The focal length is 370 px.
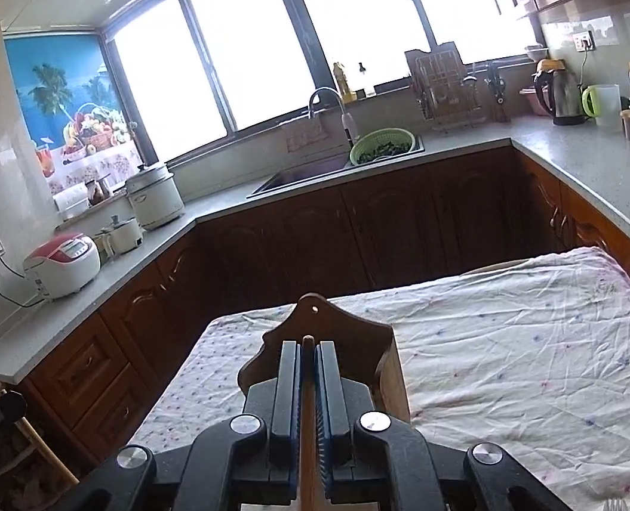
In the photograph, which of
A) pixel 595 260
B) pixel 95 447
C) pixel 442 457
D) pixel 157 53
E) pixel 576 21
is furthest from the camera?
pixel 157 53

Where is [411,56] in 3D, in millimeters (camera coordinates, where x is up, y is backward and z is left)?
(969, -1563, -475)

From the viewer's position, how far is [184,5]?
1889 mm

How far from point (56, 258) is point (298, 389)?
140.5 cm

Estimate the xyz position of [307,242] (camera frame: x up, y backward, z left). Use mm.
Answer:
(57, -1614, 34)

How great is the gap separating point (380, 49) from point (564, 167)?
1.44 m

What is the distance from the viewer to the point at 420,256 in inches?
59.82

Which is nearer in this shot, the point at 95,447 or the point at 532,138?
the point at 95,447

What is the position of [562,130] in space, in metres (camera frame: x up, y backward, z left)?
(0.459, -1.077, -0.918)

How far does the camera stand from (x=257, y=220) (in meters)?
1.62

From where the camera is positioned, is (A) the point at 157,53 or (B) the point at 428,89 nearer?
(B) the point at 428,89

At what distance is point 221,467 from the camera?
0.207ft

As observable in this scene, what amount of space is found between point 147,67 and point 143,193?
1.14 metres

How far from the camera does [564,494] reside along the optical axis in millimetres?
227

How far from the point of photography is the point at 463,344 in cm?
47.2

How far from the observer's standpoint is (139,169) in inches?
89.24

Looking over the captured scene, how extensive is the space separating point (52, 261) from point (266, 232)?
3.028ft

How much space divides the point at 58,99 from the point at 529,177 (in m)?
2.43

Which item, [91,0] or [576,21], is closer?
[576,21]

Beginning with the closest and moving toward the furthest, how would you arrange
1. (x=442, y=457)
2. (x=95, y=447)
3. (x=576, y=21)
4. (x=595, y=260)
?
(x=442, y=457), (x=595, y=260), (x=95, y=447), (x=576, y=21)

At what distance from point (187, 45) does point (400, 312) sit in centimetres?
228.0

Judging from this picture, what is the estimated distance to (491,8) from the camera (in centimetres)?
145.1

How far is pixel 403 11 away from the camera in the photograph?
5.560ft
